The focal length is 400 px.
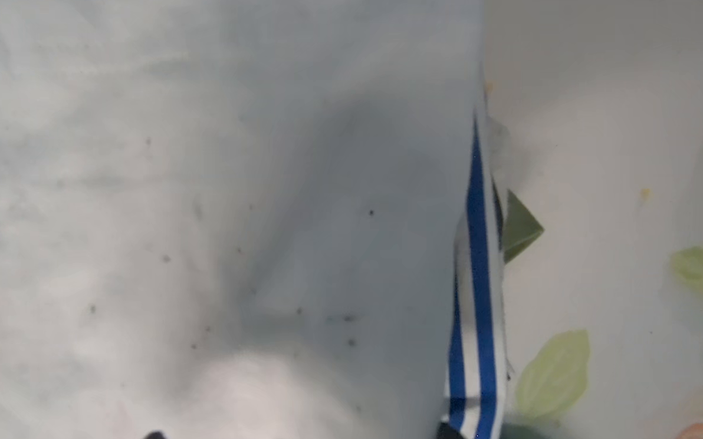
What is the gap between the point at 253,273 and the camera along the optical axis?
0.111 meters

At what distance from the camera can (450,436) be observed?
9.1 centimetres

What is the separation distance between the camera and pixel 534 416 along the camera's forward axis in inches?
8.85

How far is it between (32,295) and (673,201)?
0.274 meters

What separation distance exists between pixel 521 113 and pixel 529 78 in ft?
0.053

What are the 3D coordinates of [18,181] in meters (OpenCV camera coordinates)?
(-0.096, -0.010, 0.102)

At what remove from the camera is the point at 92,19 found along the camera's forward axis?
0.320 ft

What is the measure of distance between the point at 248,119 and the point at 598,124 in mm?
181

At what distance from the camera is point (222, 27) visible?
0.102 meters

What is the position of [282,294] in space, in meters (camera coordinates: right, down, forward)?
(-0.020, 0.020, 0.111)

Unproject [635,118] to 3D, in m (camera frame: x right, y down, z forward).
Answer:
(0.134, -0.046, 0.212)

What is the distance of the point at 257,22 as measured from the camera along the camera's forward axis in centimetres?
10.3

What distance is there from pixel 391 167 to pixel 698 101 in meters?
0.188

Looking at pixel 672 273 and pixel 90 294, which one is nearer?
pixel 90 294

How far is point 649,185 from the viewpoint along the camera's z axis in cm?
21.5

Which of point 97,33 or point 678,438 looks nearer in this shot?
point 97,33

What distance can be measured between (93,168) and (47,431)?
81 millimetres

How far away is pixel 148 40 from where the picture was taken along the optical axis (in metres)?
0.100

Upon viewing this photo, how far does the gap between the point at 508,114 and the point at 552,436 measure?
15.8 cm

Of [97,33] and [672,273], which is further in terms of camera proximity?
[672,273]

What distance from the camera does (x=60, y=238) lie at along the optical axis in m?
0.104
